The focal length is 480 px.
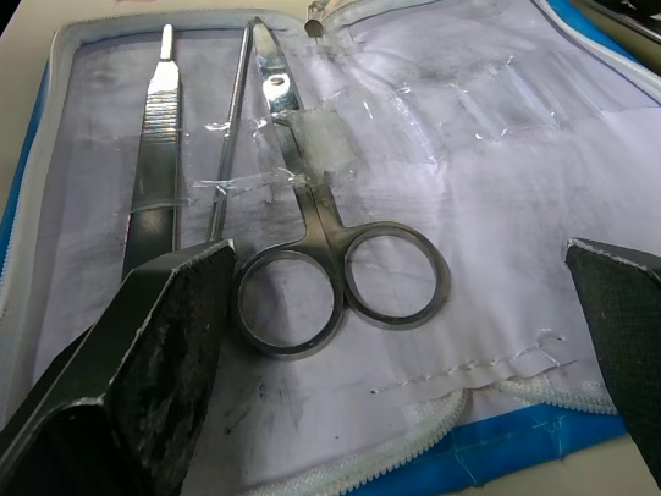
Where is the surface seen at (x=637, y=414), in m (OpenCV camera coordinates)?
(0.048, 0.026, 0.074)

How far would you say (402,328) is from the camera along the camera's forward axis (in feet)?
0.304

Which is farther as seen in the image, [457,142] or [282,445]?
[457,142]

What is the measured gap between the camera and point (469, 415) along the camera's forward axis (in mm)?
84

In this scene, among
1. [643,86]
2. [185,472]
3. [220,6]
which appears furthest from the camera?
[220,6]

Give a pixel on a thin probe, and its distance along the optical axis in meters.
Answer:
(232, 132), 0.125 meters

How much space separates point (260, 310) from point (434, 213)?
45 millimetres

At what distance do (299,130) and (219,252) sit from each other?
4.6 cm

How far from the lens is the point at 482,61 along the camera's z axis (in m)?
0.142

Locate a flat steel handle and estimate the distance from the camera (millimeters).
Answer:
(154, 155), 119 millimeters

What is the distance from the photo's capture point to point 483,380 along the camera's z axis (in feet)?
0.286

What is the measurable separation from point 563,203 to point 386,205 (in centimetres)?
4.3

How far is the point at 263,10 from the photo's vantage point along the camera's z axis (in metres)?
0.161

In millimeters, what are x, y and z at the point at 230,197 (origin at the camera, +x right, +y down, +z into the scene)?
(-23, -12, 112)

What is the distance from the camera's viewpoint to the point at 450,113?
0.128 metres

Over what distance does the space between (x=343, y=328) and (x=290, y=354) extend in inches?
0.45

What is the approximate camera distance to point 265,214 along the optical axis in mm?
109

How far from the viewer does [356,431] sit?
8.3 centimetres

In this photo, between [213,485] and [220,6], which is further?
[220,6]
